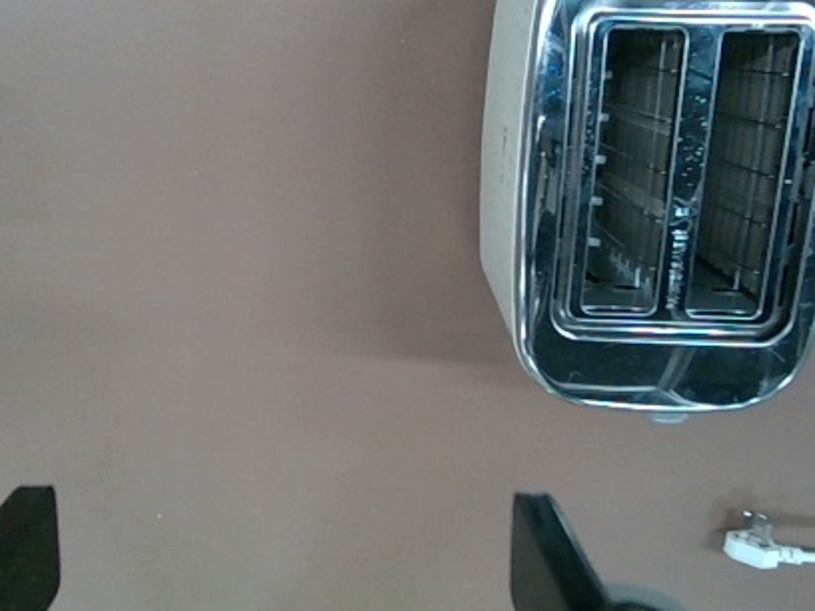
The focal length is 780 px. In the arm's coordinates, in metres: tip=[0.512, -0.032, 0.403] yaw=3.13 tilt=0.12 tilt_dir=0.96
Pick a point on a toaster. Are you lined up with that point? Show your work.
Toaster: at (678, 54)
Going straight down, the gripper lands at: (358, 190)
Gap right in the picture ≈ 0.158 m
Gap up in the picture ≈ 0.094 m
Picture right, in the arm's axes = (cos(yaw), sin(yaw)) = (cos(3.13), sin(3.13)) = (-1.000, 0.012)
Picture up, in the arm's axes = (-sin(yaw), cos(yaw)) = (-0.012, -1.000)
Move = gap right × picture right + gap up × picture up = 0.158 × (-1.000, 0.012) + 0.094 × (-0.012, -1.000) = (-0.159, -0.092) m
Goal = tip + move = (0.512, -0.032) + (-0.159, -0.092) = (0.353, -0.124) m
Distance to move = √((-0.159)² + (-0.092)²) = 0.184 m
Lined up (within 0.02 m)? 0.184 ≥ 0.02, so no
